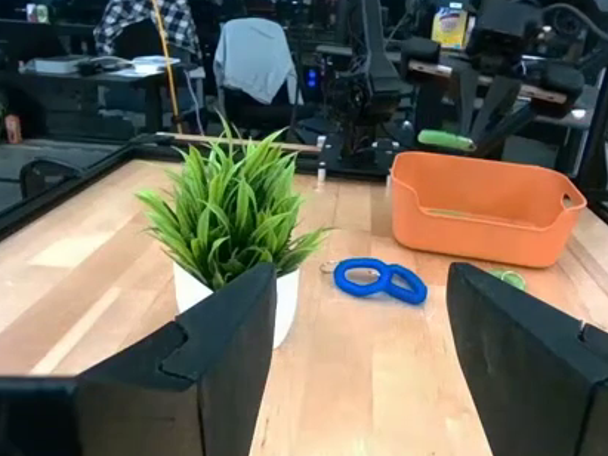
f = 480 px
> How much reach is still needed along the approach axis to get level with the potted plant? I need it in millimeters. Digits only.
175
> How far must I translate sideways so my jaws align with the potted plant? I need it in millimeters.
left: 70
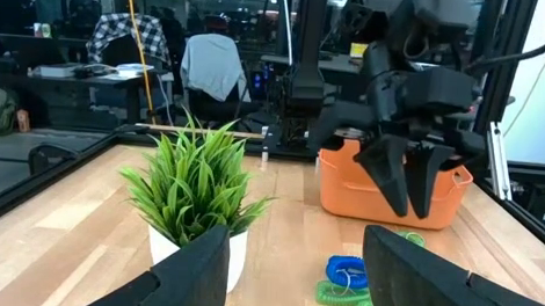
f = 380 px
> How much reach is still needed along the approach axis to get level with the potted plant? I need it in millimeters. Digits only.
175
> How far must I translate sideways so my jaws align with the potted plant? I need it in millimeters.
left: 70
